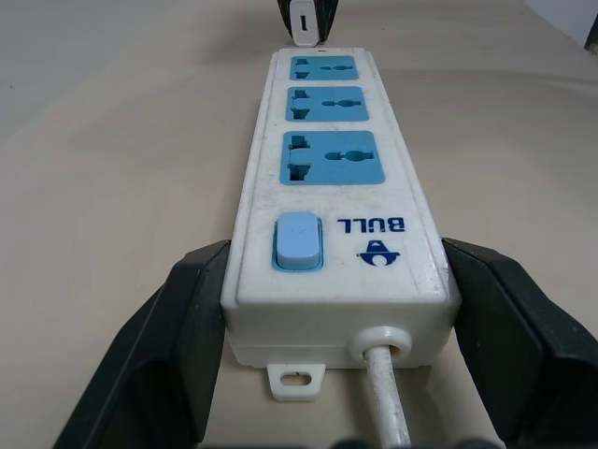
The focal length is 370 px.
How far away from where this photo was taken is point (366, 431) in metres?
0.089

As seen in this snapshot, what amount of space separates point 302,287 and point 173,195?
0.101 metres

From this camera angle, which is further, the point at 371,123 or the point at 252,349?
the point at 371,123

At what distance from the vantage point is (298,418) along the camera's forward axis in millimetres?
92

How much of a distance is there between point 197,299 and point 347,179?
0.060m

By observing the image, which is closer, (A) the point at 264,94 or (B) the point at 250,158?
(B) the point at 250,158

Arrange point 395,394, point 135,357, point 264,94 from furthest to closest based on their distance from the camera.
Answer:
point 264,94
point 395,394
point 135,357

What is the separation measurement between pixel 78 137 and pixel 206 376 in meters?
0.186

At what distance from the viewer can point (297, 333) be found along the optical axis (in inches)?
3.49

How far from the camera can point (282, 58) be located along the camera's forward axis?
192mm

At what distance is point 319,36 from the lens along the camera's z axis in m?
0.217

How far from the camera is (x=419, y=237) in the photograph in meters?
0.092

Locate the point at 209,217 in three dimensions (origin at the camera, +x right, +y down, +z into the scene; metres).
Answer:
(-0.036, -0.004, 0.149)

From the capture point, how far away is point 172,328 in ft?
0.205

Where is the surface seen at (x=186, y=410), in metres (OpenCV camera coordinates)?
(-0.020, 0.033, 0.065)

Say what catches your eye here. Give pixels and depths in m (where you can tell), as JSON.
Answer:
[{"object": "pale blue switch", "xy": [296, 240], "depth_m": 0.087}, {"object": "strip", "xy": [340, 178], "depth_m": 0.111}, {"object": "charger", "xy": [306, 23], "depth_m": 0.209}, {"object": "white cord", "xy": [386, 398]}]

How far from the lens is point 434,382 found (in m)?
0.095

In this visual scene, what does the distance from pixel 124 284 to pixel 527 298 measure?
0.387 feet
